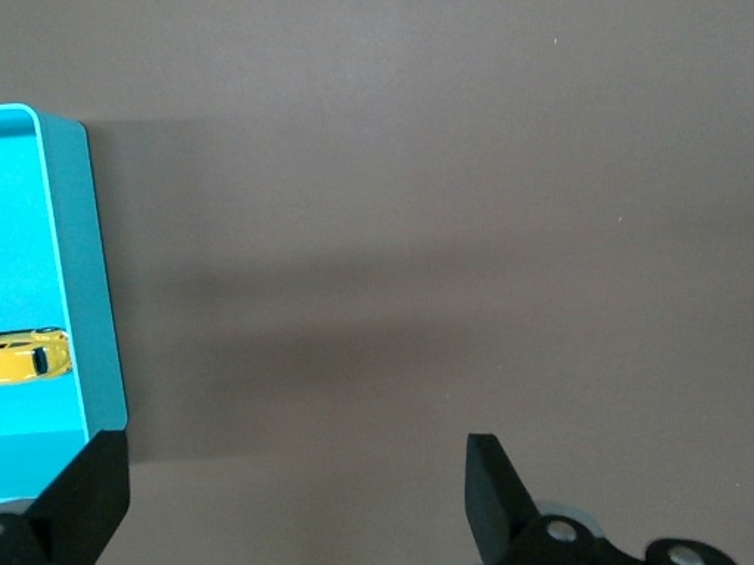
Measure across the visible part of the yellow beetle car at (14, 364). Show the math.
True size ≈ 5.0 cm
Edges: (12, 330), (16, 383)
Size in the image = √((16 − 12)² + (383 − 330)²) = 53 px
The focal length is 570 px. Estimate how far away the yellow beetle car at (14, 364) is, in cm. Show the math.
Depth = focal length × true size / size in the image = 570 × 5.0 / 53 = 53.8 cm
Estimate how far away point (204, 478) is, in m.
0.580
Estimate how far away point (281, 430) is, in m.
0.570
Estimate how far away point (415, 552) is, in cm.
59.6
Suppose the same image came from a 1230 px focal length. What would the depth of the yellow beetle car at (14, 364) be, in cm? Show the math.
Depth = focal length × true size / size in the image = 1230 × 5.0 / 53 = 116.0 cm
